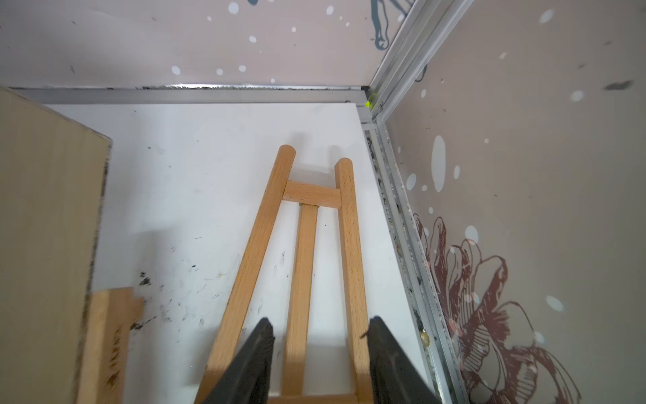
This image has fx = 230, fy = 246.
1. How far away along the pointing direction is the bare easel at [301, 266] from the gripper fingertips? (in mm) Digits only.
120
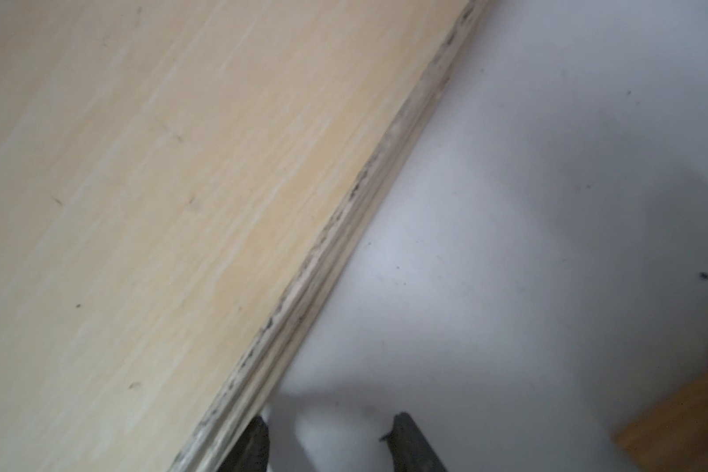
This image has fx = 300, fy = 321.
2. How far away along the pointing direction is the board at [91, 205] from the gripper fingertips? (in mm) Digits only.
34
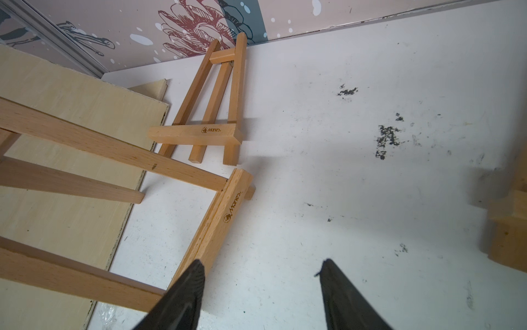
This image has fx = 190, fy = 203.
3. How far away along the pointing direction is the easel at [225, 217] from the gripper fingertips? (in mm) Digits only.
99
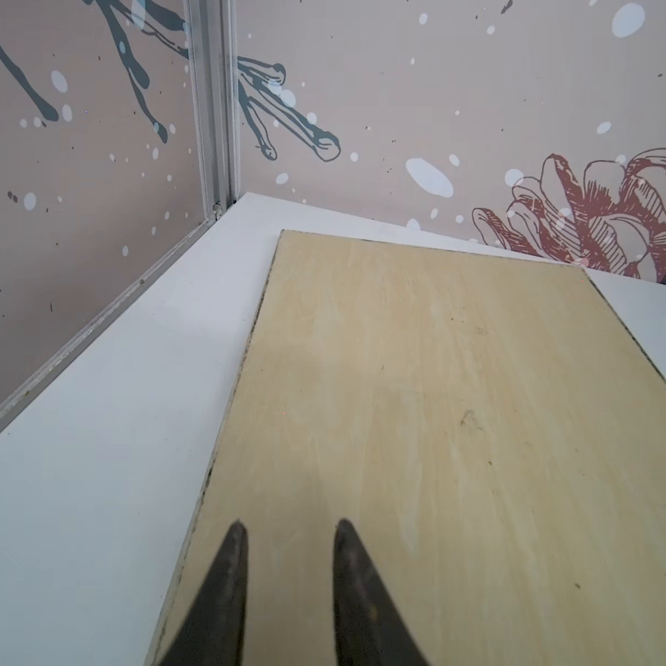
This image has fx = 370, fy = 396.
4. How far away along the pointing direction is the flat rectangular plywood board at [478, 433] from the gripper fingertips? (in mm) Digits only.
114
